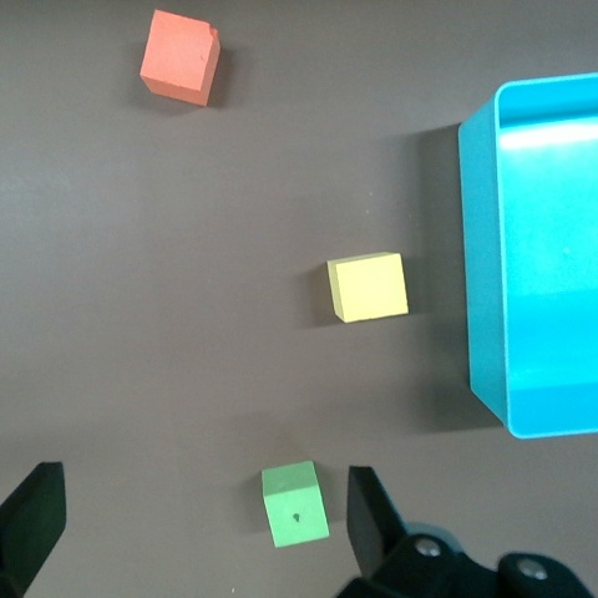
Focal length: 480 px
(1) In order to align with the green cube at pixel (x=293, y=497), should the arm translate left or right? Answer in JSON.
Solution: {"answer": "right"}
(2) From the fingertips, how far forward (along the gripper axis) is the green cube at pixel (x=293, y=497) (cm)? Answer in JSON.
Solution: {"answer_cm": 32.2}
